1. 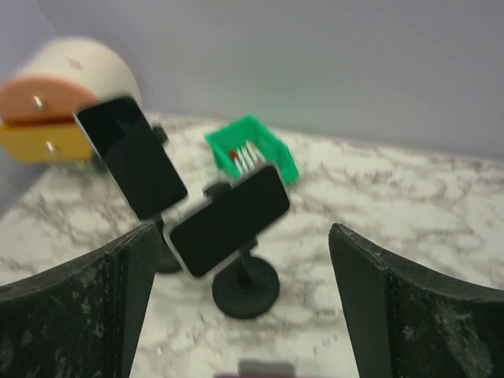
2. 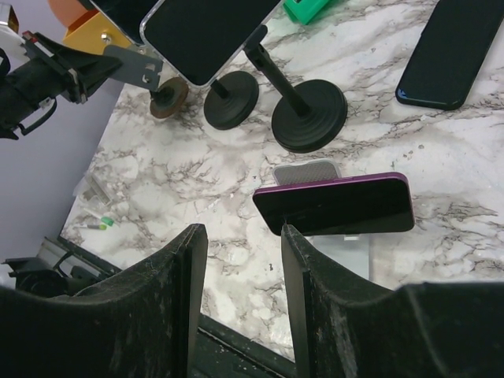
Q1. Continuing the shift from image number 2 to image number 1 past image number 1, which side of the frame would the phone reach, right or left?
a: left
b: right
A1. a

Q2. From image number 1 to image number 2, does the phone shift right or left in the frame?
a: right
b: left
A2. a

